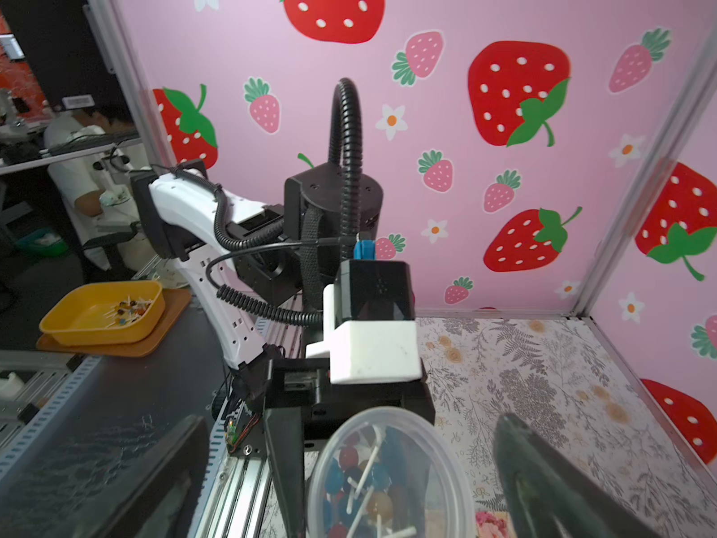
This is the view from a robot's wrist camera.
### what is the distance from camera to the surface at (434, 300) minus the distance to the surface at (475, 384)
Roughly is fine. Say it as you would aloud.
Eight inches.

### camera to the surface at (685, 157) distance pls
Roughly is fine. Say it as you would aloud.
Twenty-three inches.

### If you measured straight from the surface at (675, 173) to the surface at (434, 300) with a ruler, what would you get? Roughly is fine. Say it as you would aloud.
Twenty-one inches.

### What distance is the surface at (675, 173) from the camera at? Roughly is fine. Say it as you would aloud.
Twenty-three inches.

### Ranking the surface at (202, 291) and the surface at (298, 81) by distance from the camera, which comes out farther?
The surface at (298, 81).

### What's the range from the camera to the surface at (269, 75)? Roughly is fine. Say it as you would aloud.
Twenty-two inches.

### If I drew a straight line from the surface at (685, 157) to the surface at (298, 81), how long would it be? Roughly is fine. Say it as you would aloud.
Twenty-nine inches.

